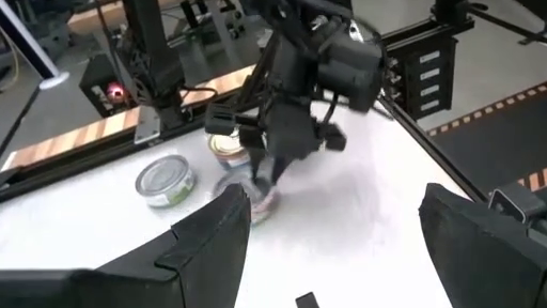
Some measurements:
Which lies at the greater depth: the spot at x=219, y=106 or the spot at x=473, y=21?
the spot at x=473, y=21
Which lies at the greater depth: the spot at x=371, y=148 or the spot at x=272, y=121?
the spot at x=371, y=148
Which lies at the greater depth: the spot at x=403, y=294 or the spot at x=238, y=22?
the spot at x=238, y=22
